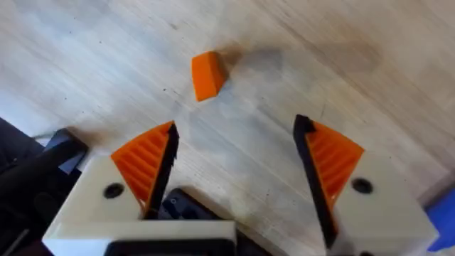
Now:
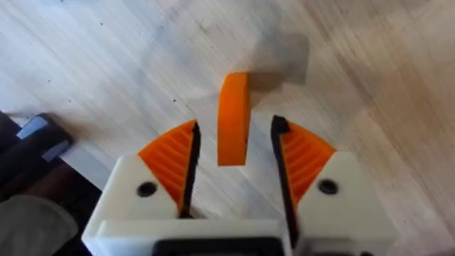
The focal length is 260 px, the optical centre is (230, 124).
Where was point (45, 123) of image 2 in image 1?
[64, 137]
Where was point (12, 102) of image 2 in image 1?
[38, 126]
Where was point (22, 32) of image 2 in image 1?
[43, 65]
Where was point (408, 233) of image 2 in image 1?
[399, 164]
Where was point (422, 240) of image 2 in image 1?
[415, 168]
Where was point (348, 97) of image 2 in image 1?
[297, 49]
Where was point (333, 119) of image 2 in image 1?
[292, 71]
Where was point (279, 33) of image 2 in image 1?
[229, 14]
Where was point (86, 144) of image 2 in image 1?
[99, 149]
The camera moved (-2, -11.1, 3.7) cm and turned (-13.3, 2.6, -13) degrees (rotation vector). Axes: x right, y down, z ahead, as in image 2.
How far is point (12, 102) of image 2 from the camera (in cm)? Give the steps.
Same point in image 1: (38, 126)
Lens distortion: small
Corrected for the turn = (38, 126) rotated by (13.3, -2.6, 13) degrees = (22, 15)
Shift in y = 15 - 102 = -87 px
Pixels from centre = 15 - 124 = -109 px
Depth = (focal length · move down - pixels from centre · move ahead) / shift = (260 · (-11.1) - (-109) · 3.7) / (-87) = (-2886 - (-403.3)) / (-87) = -2482.7 / (-87) = 28.5 cm
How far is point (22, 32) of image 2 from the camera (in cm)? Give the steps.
Same point in image 1: (43, 65)
Lens distortion: small
Corrected for the turn = (43, 65) rotated by (13.3, -2.6, 13) degrees = (31, -57)
Shift in y = -57 - 32 = -89 px
Pixels from centre = -57 - 124 = -181 px
Depth = (focal length · move down - pixels from centre · move ahead) / shift = (260 · (-11.1) - (-181) · 3.7) / (-89) = (-2886 - (-669.7)) / (-89) = -2216.3 / (-89) = 24.9 cm
